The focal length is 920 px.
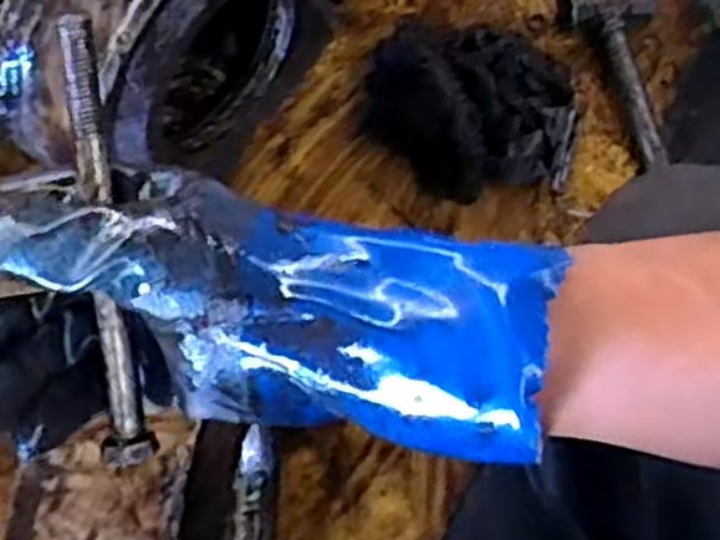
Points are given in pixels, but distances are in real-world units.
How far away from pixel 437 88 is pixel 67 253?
0.58 m

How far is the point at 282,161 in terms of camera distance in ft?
3.03

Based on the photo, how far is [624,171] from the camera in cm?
88.3

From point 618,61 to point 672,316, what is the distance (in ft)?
2.10

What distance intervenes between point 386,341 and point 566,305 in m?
0.07

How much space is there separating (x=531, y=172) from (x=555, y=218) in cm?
5.0

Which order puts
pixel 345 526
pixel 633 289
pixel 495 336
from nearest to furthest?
pixel 495 336, pixel 633 289, pixel 345 526

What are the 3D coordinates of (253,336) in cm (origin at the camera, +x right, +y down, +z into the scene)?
(-3.3, 2.0, 30.0)

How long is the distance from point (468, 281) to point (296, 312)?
0.06 m

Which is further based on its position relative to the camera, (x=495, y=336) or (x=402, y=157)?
(x=402, y=157)

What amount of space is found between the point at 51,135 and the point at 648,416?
0.53 m

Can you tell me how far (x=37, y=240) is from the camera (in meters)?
0.30

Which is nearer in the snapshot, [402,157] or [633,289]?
[633,289]

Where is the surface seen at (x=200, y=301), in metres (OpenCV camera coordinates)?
(-0.049, 0.009, 0.296)

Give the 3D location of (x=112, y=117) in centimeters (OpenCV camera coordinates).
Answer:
(-17.9, -11.2, 68.4)

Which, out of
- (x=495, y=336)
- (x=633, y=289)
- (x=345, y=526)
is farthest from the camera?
(x=345, y=526)

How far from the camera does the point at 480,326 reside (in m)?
0.29

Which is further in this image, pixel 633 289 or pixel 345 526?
pixel 345 526

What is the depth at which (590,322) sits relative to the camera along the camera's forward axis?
0.32 m

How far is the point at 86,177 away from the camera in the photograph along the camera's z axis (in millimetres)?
322

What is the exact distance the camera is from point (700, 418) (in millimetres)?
320

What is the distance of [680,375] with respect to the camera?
313 mm

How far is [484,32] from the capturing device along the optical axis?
2.963 feet
